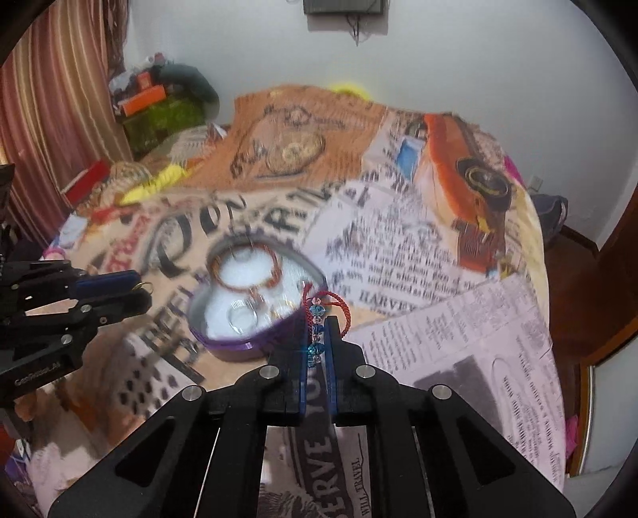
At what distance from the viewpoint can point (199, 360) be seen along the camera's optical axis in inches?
6.28

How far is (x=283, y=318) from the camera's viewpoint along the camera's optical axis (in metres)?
0.160

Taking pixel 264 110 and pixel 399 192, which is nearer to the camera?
pixel 399 192

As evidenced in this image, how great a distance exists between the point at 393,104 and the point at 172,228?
1275 mm

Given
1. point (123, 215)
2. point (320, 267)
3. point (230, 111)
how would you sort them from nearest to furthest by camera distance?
point (320, 267), point (123, 215), point (230, 111)

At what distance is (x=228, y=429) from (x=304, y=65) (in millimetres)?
1493

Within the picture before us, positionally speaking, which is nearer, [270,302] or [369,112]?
[270,302]

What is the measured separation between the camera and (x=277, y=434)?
0.407 feet

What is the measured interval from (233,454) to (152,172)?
41.56 inches

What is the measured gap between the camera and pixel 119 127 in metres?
1.117

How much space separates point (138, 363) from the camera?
0.145 m

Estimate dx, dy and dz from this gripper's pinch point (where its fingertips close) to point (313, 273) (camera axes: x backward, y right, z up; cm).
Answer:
(-5.6, 0.1, 2.9)

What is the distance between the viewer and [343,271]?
211mm

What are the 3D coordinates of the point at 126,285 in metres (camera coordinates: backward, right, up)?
(-0.143, -0.135, -0.016)

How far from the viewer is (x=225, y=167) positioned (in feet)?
1.660

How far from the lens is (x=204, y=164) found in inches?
21.35

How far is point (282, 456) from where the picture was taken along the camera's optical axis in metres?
0.113

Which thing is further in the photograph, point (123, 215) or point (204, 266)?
point (123, 215)

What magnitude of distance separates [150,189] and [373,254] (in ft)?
1.768

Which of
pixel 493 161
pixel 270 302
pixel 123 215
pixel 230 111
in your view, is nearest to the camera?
pixel 270 302

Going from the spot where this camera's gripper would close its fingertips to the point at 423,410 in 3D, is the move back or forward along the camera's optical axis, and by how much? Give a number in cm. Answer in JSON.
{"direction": "back", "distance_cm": 6.9}

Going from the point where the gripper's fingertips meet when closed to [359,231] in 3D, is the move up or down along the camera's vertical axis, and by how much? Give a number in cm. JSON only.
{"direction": "up", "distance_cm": 6.8}

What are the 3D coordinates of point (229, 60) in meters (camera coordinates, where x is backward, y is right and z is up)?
(-1.080, -0.503, 1.260)

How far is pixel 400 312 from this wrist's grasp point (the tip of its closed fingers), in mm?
86

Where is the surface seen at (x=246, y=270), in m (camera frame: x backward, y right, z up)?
(-0.193, -0.052, -0.005)

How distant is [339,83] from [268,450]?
1446mm

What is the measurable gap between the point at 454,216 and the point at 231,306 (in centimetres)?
40.5
